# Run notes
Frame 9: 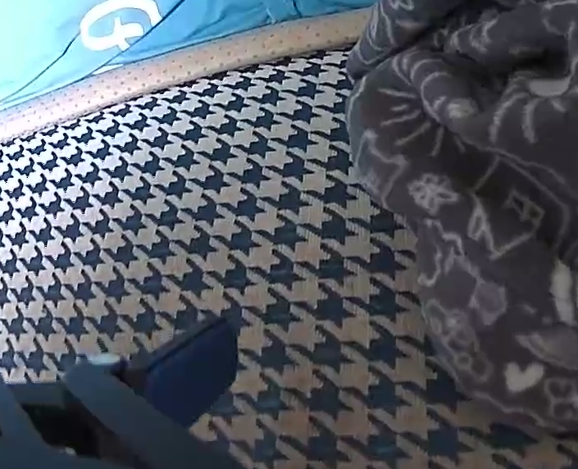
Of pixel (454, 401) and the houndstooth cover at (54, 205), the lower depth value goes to pixel (454, 401).
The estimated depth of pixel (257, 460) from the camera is 24 cm.
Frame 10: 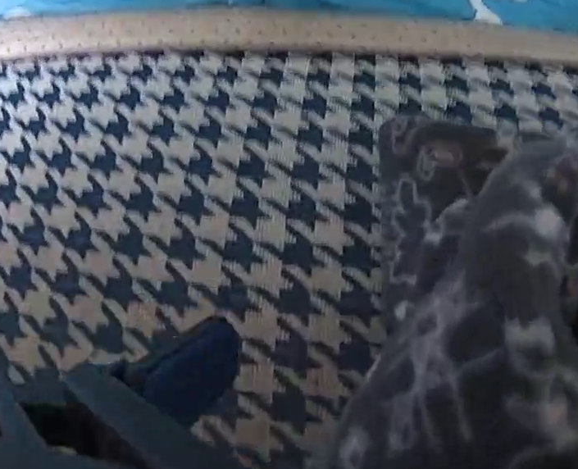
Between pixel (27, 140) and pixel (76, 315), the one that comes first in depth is pixel (76, 315).
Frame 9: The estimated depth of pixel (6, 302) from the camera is 35 cm.
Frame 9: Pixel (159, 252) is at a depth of 33 cm.
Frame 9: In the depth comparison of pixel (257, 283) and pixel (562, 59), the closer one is pixel (562, 59).
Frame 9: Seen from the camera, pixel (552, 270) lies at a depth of 18 cm.
